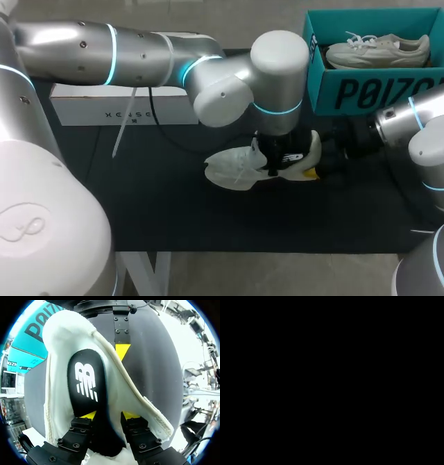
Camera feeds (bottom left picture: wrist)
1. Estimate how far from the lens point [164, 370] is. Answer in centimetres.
12
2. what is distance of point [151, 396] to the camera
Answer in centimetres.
13
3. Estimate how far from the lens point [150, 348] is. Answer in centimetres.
13
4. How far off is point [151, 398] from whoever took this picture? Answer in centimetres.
13
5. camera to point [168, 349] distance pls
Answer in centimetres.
12
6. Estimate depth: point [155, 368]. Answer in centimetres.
13
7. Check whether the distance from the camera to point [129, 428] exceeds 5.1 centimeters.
yes
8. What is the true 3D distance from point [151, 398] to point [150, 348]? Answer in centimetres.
11
